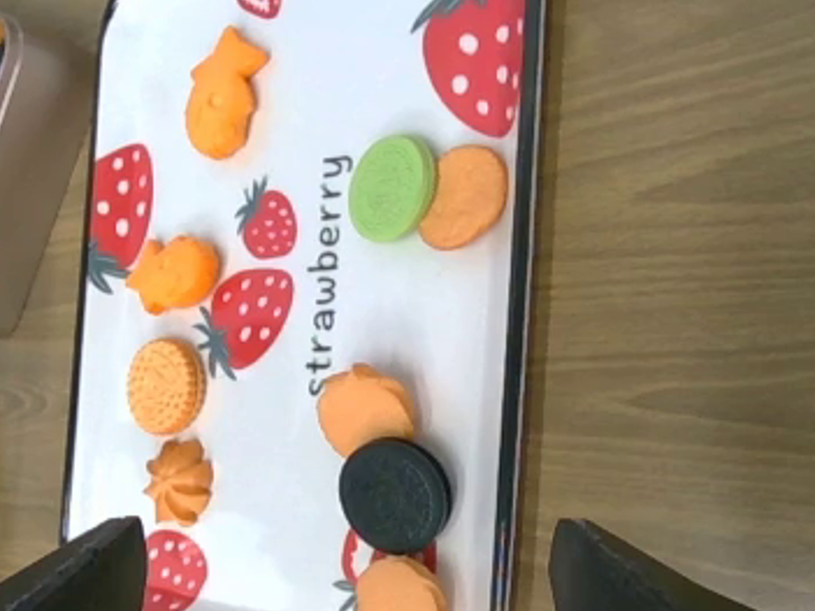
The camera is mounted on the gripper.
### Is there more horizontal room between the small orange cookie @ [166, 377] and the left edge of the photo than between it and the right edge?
No.

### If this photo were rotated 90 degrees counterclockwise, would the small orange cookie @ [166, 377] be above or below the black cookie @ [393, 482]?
Below.

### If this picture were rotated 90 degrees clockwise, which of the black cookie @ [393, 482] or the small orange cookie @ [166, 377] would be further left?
The black cookie.

